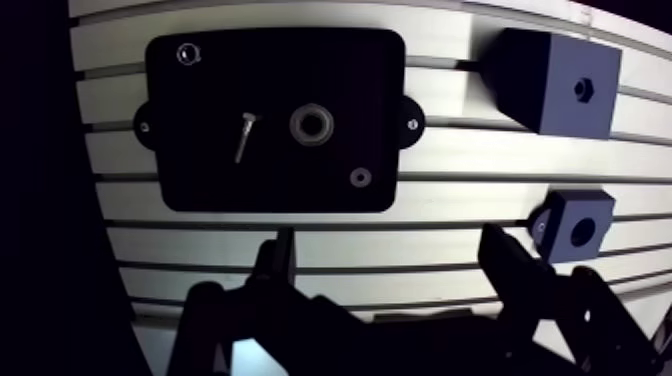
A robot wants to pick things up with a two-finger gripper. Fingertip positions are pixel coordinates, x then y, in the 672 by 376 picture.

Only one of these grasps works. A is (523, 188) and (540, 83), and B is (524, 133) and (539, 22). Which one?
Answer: B

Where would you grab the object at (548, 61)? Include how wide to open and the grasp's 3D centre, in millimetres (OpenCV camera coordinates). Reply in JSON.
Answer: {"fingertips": [[523, 132], [546, 23]], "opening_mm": 90, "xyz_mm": [165, -87, 252]}

